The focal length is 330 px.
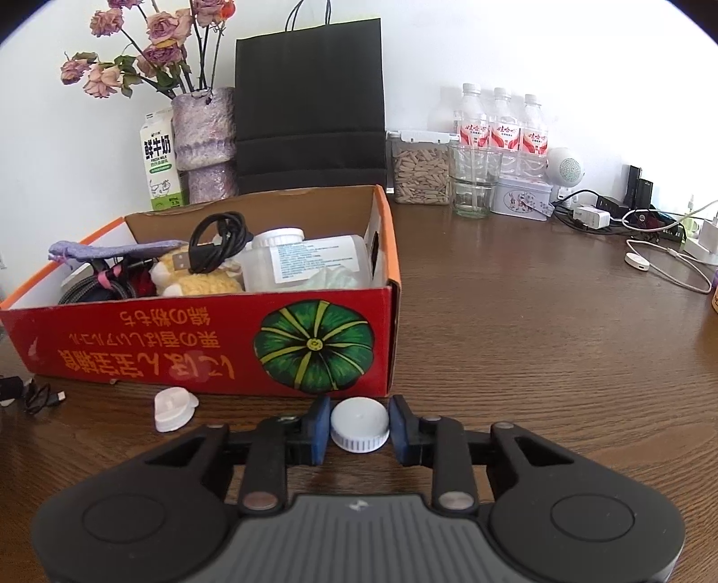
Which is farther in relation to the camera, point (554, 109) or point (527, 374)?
point (554, 109)

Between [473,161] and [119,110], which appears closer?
[473,161]

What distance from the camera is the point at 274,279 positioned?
0.20 metres

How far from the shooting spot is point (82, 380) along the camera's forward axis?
188 millimetres

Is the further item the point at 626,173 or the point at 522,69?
the point at 626,173

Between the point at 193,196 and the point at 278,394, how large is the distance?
53.8cm

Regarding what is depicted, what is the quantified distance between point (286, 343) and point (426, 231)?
311 millimetres

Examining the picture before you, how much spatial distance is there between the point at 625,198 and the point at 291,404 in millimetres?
806

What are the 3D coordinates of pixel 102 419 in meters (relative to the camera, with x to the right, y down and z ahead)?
(-0.167, 0.062, 0.163)

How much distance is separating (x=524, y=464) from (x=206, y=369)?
6.31 inches

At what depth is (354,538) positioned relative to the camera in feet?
0.15

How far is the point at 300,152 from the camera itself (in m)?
0.49

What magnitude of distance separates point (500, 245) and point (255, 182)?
15.89 inches

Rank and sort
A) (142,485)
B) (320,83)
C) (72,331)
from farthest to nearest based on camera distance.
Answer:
(320,83)
(72,331)
(142,485)

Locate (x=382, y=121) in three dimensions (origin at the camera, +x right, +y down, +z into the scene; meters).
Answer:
(0.035, -0.309, 0.441)

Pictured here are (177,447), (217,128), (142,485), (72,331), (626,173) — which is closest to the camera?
(142,485)

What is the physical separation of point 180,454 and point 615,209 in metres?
0.76

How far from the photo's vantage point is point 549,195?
45.7 cm

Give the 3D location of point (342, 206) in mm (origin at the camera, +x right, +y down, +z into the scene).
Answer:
(-18, -124, 336)

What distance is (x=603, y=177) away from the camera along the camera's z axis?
1.737 feet

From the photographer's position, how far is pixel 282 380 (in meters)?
0.17

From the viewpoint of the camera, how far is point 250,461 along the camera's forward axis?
0.07m

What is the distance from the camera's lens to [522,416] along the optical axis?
0.17 meters
